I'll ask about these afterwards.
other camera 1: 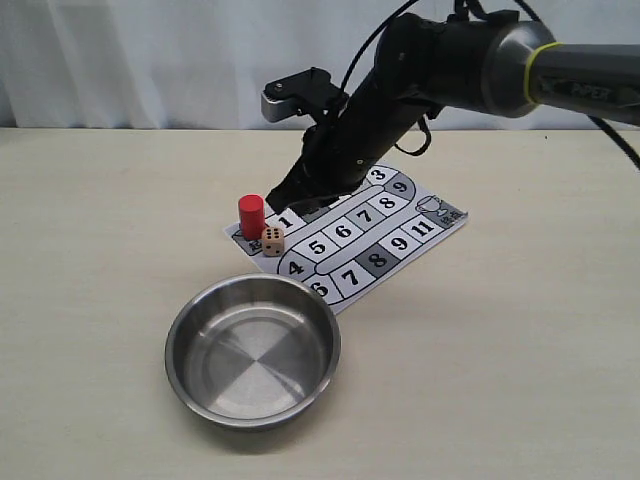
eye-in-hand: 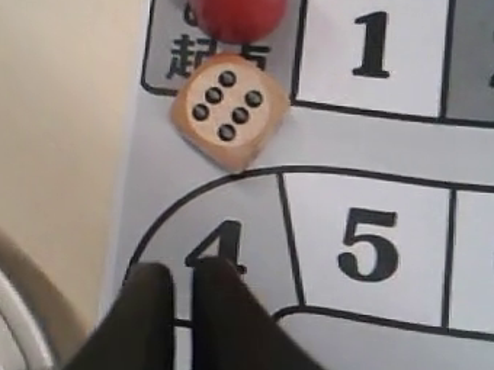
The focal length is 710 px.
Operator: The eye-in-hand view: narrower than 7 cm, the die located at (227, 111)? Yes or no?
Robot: yes
